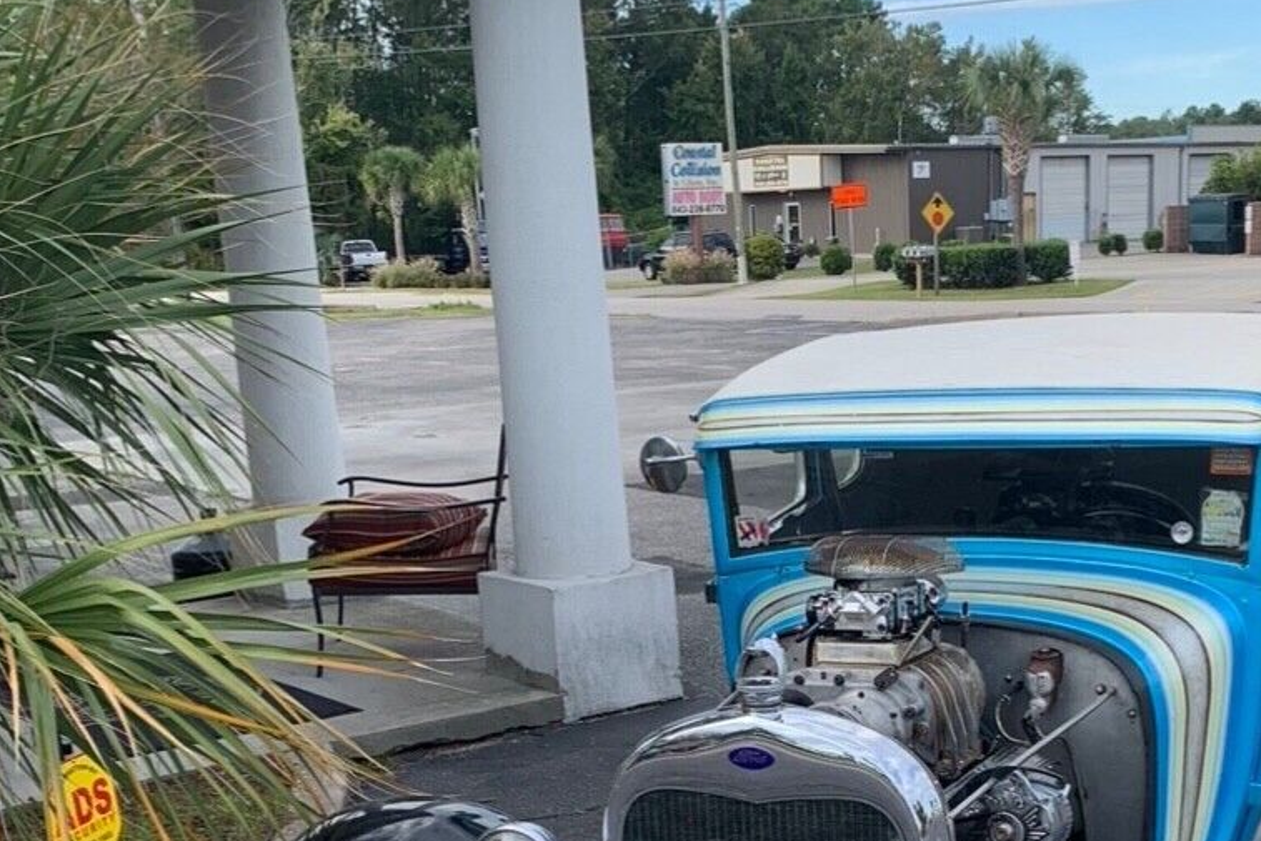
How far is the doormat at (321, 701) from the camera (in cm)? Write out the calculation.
Opposite edges: (273, 681), (359, 712)
Real span ≈ 35.3 cm
Apparent span = √((359 - 273)² + (712 - 681)²) = 91 px
Focal length ≈ 1680 px
Depth = focal length · real span / apparent span = 1680 · 35.3 / 91 = 651.7 cm
